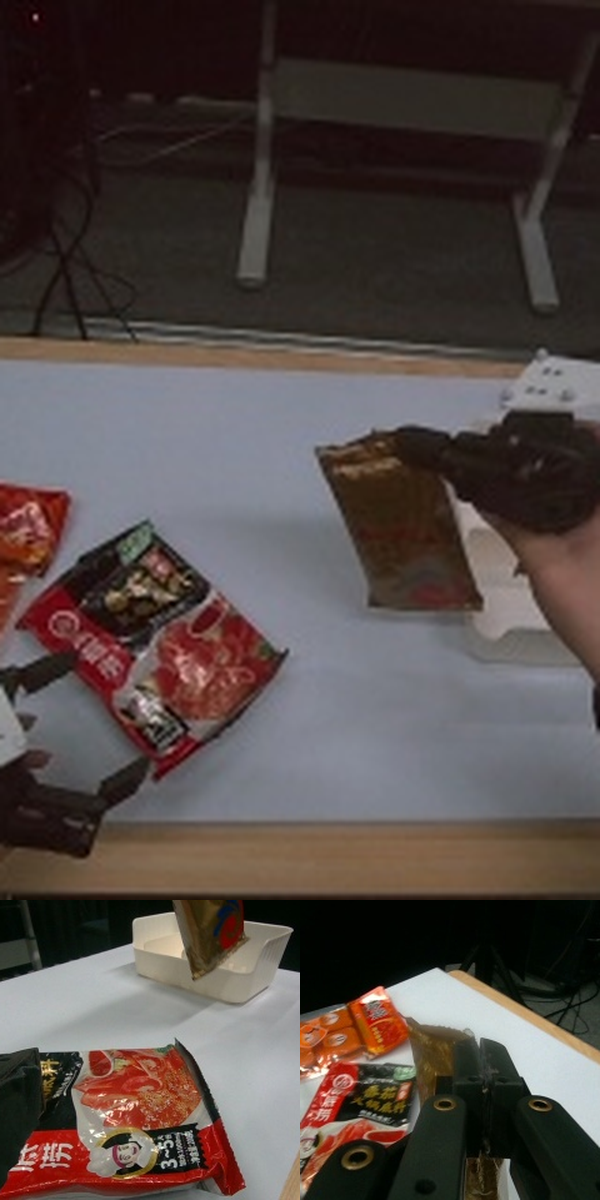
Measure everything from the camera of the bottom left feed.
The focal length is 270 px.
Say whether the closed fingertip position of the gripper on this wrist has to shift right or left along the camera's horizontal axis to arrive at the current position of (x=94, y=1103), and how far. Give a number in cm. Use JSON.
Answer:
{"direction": "left", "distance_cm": 5.0}

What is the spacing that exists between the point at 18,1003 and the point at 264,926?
40.4 cm

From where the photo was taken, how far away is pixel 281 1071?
10.78 inches

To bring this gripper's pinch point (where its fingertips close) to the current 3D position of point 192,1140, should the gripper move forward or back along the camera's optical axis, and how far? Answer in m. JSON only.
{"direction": "forward", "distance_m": 0.051}

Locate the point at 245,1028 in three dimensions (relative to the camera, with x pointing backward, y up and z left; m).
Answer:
(-0.345, 0.028, -0.122)

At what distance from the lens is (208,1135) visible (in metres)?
0.17

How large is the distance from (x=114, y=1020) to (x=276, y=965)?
27.6 centimetres

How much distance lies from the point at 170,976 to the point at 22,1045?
0.830 ft

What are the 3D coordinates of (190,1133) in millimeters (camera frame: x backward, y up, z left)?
(-168, -52, -25)

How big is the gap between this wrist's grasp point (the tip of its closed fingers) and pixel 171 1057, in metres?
0.12

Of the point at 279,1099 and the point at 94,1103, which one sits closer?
the point at 94,1103

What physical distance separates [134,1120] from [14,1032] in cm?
22.6

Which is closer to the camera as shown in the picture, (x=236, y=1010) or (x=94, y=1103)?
(x=94, y=1103)

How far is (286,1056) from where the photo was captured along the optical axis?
11.63 inches

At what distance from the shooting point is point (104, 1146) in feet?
0.54

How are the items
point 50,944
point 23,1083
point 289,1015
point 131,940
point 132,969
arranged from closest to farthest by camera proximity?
1. point 23,1083
2. point 289,1015
3. point 132,969
4. point 131,940
5. point 50,944

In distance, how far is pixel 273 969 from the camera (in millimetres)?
423

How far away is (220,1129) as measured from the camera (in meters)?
0.17

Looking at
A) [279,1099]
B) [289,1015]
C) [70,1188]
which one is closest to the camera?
[70,1188]

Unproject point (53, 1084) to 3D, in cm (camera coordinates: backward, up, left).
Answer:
(-22.5, -2.9, 8.1)

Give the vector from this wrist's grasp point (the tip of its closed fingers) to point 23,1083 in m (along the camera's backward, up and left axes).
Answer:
(0.040, -0.002, 0.045)

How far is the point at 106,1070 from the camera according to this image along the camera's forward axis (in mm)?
222

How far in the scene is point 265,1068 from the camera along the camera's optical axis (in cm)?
27.9

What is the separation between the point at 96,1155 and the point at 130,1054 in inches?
3.83

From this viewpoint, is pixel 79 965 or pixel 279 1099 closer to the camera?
pixel 279 1099

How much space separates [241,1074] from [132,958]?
1.342ft

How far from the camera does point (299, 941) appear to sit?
68.8cm
